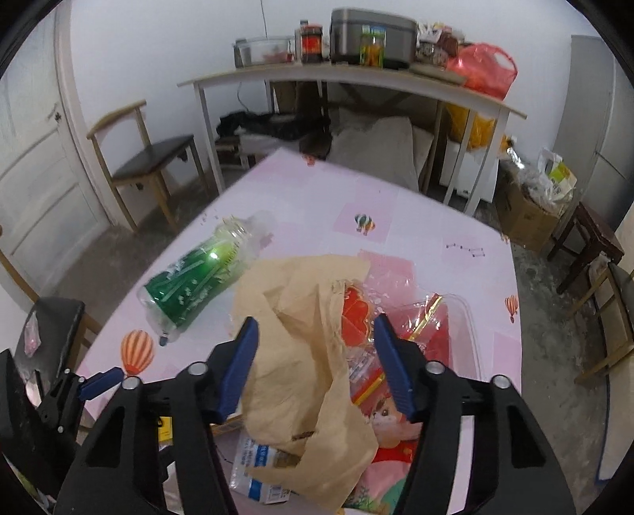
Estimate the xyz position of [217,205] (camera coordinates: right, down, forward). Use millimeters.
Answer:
(-202, -118, 467)

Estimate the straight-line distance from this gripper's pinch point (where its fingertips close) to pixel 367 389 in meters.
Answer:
0.072

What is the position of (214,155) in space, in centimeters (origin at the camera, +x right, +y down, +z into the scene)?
(-47.7, -51.2, 101.2)

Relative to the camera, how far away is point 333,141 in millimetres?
1007

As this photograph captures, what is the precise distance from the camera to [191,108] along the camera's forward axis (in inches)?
47.70

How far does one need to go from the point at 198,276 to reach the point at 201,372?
228mm

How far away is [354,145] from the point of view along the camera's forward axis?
1.037m

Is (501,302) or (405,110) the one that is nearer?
(501,302)

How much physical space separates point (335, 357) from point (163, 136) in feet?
5.212

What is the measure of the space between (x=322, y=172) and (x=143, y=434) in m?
0.577

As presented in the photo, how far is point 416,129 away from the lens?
1043 mm

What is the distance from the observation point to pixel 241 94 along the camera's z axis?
4.181 ft

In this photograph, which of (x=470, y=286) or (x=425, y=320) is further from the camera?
(x=470, y=286)

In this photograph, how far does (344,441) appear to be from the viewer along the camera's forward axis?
3.70 inches

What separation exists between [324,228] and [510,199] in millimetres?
1368

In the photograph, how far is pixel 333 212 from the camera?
0.447 m

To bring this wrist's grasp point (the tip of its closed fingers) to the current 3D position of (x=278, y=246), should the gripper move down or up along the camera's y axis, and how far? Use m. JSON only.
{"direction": "up", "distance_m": 0.062}

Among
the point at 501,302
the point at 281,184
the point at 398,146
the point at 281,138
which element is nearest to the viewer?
the point at 501,302

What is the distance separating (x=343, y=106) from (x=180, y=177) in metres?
1.202

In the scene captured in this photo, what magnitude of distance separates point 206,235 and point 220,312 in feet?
0.546

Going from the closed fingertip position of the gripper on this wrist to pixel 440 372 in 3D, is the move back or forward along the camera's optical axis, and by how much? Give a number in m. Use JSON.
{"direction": "back", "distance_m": 0.060}

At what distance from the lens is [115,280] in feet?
3.112

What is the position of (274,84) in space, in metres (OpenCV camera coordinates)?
(-0.262, -1.155, 1.259)

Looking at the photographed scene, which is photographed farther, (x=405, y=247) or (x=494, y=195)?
(x=494, y=195)

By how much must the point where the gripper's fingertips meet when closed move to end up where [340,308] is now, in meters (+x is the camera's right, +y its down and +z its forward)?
(0.015, -0.008, 0.020)

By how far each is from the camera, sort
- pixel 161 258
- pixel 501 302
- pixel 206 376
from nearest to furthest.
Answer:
pixel 206 376 → pixel 501 302 → pixel 161 258

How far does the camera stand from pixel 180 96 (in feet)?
3.555
